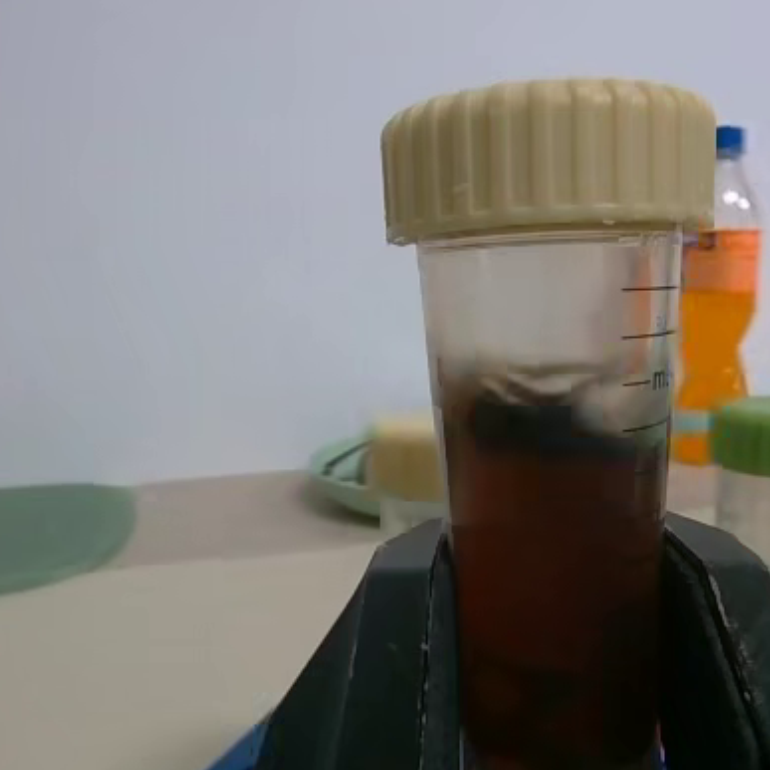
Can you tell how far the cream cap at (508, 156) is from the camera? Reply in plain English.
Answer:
Maybe 67 mm.
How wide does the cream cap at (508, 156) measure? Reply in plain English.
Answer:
About 12 mm across.
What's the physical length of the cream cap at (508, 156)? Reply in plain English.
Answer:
I make the cream cap at (508, 156) about 31 mm.
